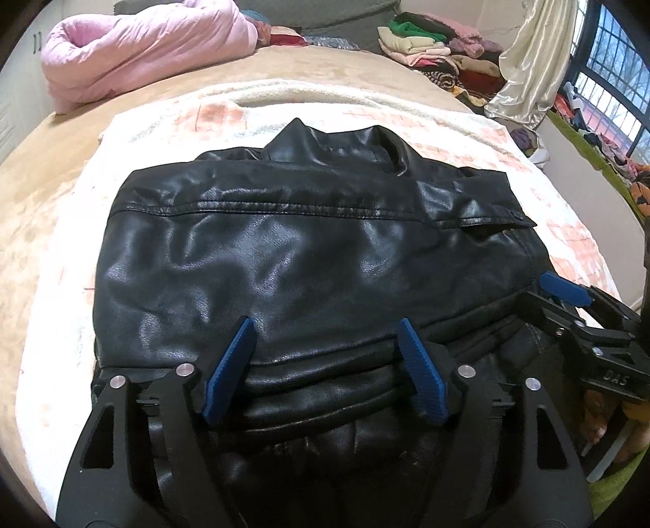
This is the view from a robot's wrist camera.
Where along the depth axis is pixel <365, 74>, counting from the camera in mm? 703 millimetres.
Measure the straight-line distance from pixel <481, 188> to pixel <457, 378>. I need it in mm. 243 millimetres.
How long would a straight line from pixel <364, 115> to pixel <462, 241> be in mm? 319 millimetres.
